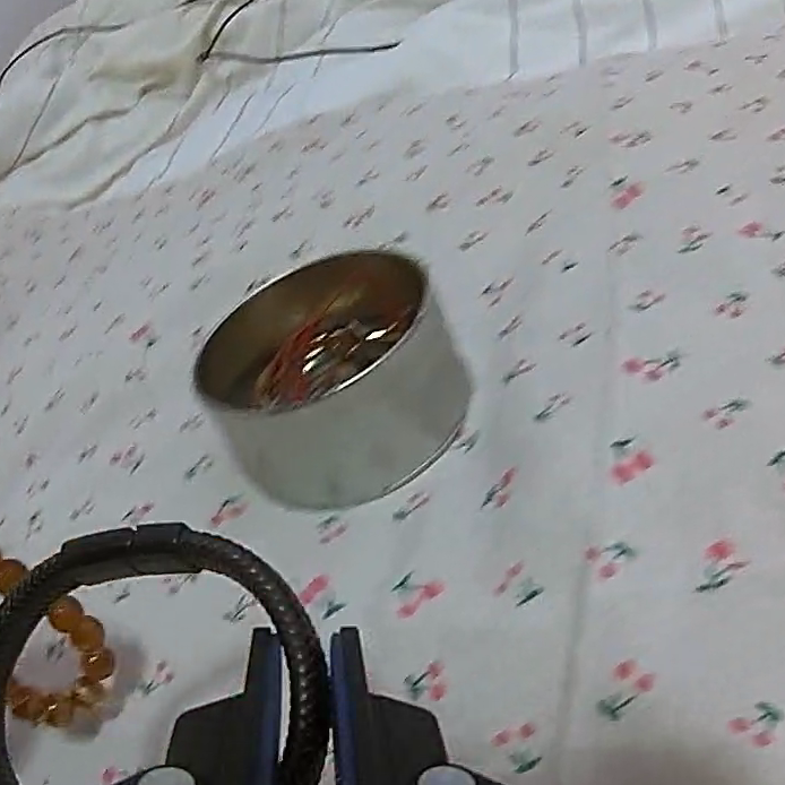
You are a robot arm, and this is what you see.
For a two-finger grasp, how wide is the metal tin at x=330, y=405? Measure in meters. 0.087
